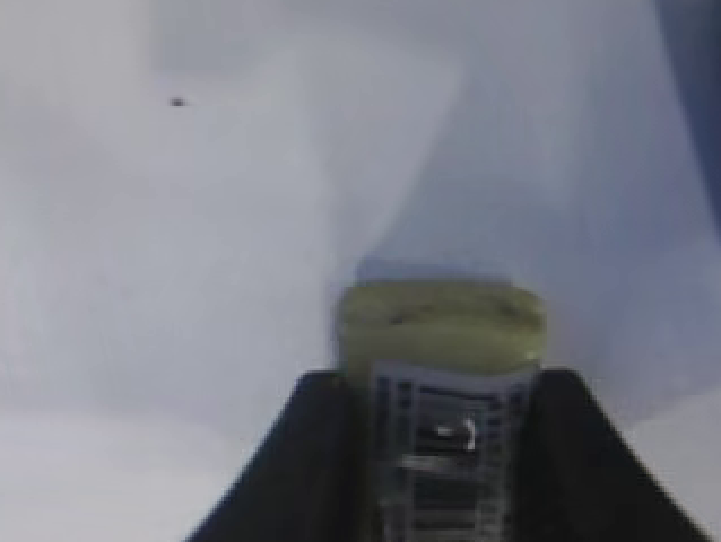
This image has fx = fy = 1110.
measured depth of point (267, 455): 9.9 cm
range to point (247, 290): 12.5 cm
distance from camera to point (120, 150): 11.8 cm
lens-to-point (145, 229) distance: 12.2 cm
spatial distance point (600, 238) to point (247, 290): 3.9 cm
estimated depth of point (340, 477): 9.8 cm
